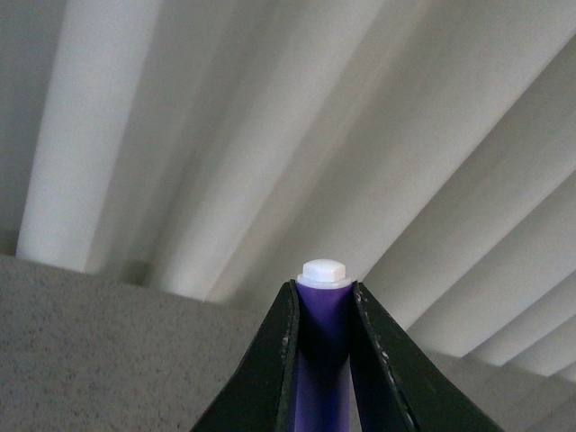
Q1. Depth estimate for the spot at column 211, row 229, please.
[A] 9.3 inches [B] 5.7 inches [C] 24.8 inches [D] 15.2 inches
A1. [D] 15.2 inches

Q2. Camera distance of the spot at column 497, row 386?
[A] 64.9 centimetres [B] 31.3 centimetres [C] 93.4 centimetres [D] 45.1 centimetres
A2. [A] 64.9 centimetres

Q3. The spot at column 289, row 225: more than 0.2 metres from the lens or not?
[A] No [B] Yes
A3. [B] Yes

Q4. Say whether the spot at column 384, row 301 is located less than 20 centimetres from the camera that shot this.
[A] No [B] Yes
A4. [A] No

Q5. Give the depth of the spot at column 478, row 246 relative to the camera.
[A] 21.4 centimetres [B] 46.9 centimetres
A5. [B] 46.9 centimetres

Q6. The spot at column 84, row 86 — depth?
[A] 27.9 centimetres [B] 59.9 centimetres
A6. [A] 27.9 centimetres

